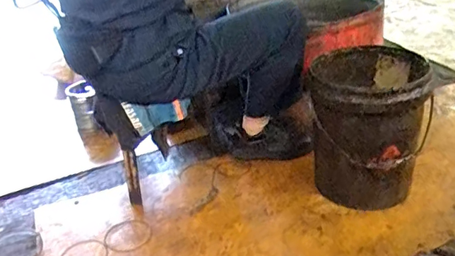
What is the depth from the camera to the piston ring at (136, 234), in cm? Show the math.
Edges: (102, 243), (150, 227)
Real span across the line of sight ≈ 13.6 cm
Apparent span = √((150 - 102)² + (243 - 227)²) = 51 px
Focal length ≈ 470 px
Depth = focal length · real span / apparent span = 470 · 13.6 / 51 = 125.3 cm
